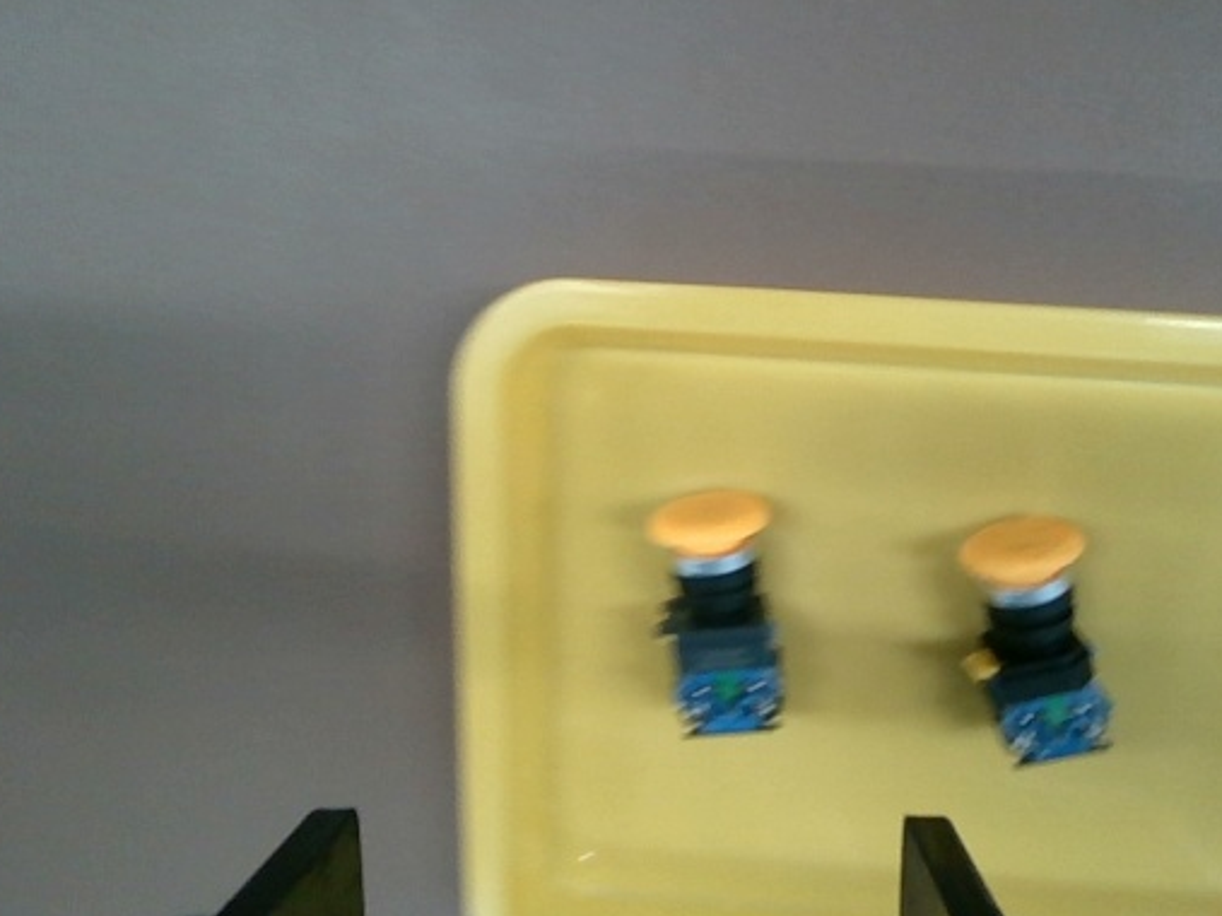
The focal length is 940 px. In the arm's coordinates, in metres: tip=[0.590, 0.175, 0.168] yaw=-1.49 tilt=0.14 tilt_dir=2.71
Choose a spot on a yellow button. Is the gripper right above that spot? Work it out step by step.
Yellow button: at (714, 521)
Spot straight below the gripper: (694, 582)
Gap right in the image ≈ 0.007 m
Gap up in the image ≈ 0.020 m
Image right, in the arm's axes = (cos(yaw), sin(yaw)) = (cos(-1.49), sin(-1.49)) = (0.081, -0.997)
Image up, in the arm's axes = (-sin(yaw), cos(yaw)) = (0.997, 0.081)
Move = gap right · image right + gap up · image up = 0.007 · (0.081, -0.997) + 0.020 · (0.997, 0.081) = (0.021, -0.005) m
Target = tip + move = (0.590, 0.175) + (0.021, -0.005) = (0.611, 0.170) m
Distance to move = √(0.021² + (-0.005)²) = 0.022 m
Lined up (within 0.02 m)? 0.022 ≥ 0.02, so no
